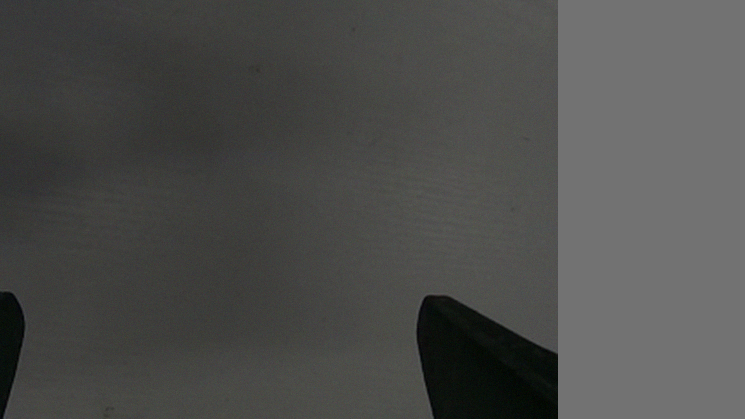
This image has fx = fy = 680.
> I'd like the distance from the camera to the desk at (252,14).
About 18.6 centimetres.
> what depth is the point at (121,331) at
About 21.3 centimetres.
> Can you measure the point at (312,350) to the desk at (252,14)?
About 11.9 centimetres.
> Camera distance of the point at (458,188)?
About 23.4 centimetres.
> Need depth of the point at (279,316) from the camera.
About 23.1 centimetres.
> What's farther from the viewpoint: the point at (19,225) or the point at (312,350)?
The point at (312,350).
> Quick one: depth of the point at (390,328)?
About 24.9 centimetres.
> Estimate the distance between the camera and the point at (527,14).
About 21.5 centimetres.
